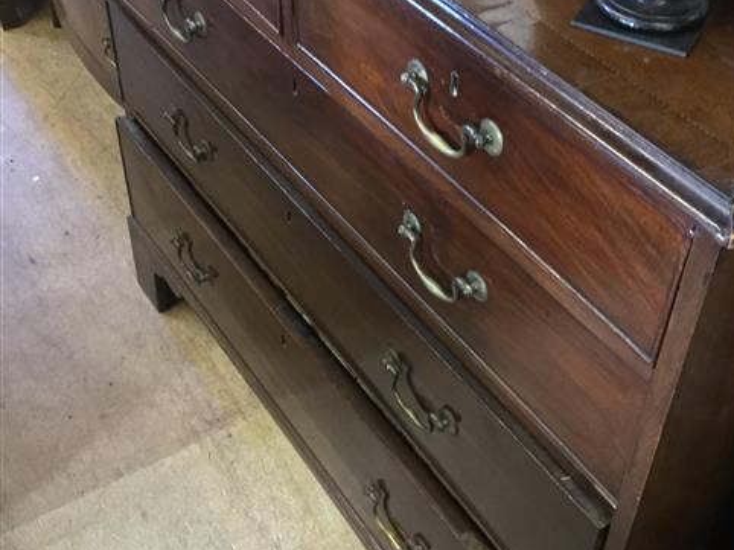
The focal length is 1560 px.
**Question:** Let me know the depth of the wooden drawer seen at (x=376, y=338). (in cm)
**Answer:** 148.5 cm

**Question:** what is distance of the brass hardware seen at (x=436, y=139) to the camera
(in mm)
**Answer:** 1201 mm

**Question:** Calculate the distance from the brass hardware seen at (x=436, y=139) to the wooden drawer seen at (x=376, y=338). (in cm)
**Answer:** 33.7 cm

